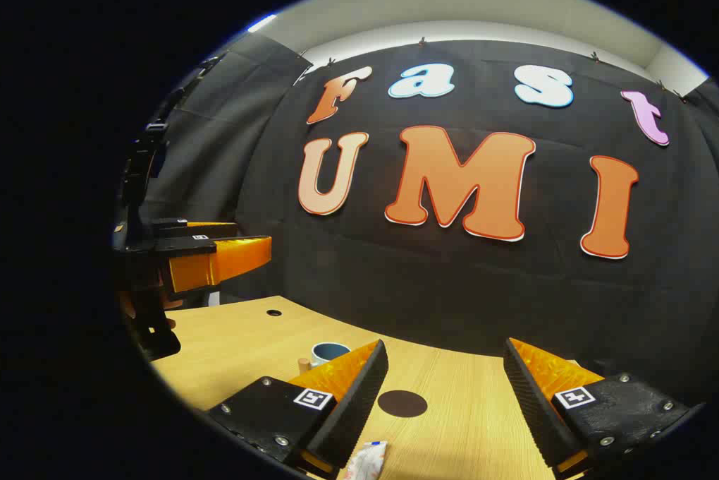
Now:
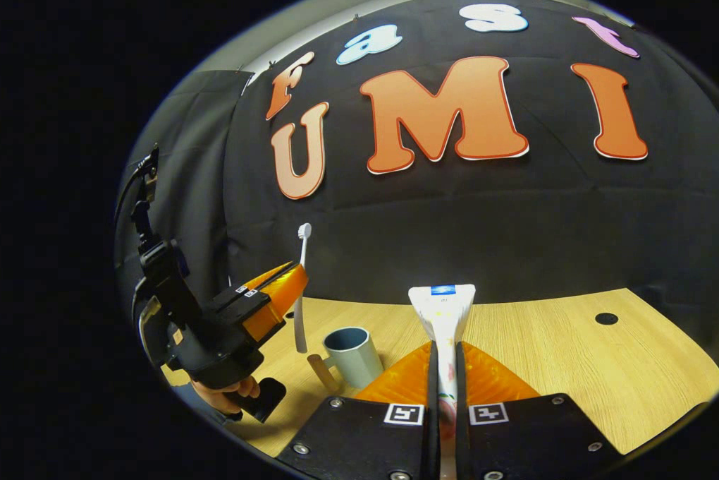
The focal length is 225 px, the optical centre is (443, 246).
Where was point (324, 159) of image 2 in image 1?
[348, 188]
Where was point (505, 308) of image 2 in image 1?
[467, 358]
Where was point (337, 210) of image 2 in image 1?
[345, 237]
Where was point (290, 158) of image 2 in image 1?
[318, 173]
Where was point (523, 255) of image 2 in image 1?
[489, 319]
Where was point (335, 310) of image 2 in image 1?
[315, 320]
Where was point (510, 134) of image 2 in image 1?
[512, 220]
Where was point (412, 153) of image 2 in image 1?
[426, 213]
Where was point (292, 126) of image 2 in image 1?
[329, 142]
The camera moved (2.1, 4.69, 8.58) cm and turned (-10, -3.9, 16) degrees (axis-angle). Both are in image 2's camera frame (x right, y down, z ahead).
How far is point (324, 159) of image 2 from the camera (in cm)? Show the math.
In image 1: (348, 188)
Lens distortion: too large to triangulate
Depth by eye ≈ 49.6 cm
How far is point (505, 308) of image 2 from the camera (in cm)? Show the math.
In image 1: (467, 358)
Lens distortion: too large to triangulate
Depth by eye ≈ 47.1 cm
